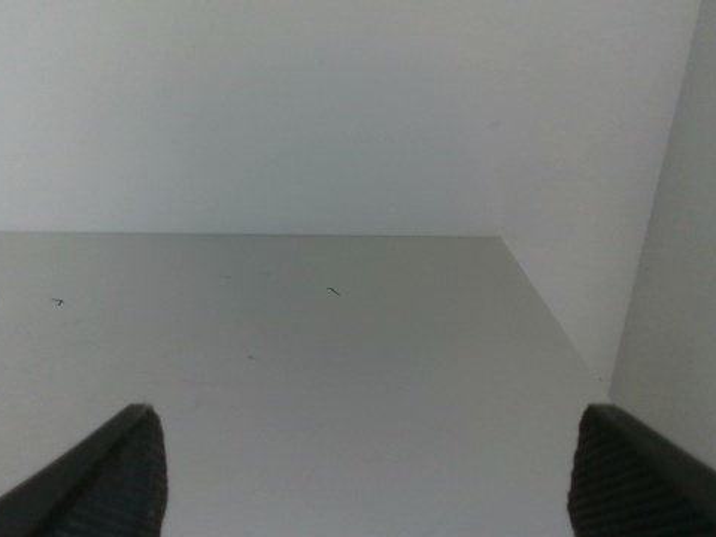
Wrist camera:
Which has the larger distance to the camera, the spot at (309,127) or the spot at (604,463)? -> Depth comparison of the spot at (309,127) and the spot at (604,463): the farther is the spot at (309,127).
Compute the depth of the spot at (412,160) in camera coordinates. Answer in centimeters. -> The range from the camera to the spot at (412,160) is 63.2 cm.
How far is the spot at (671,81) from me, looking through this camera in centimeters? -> The depth of the spot at (671,81) is 61.7 cm.
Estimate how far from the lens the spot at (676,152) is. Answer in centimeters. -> The distance between the camera and the spot at (676,152) comes out to 62.8 cm.
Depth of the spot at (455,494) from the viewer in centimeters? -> The z-distance from the camera to the spot at (455,494) is 34.6 cm.
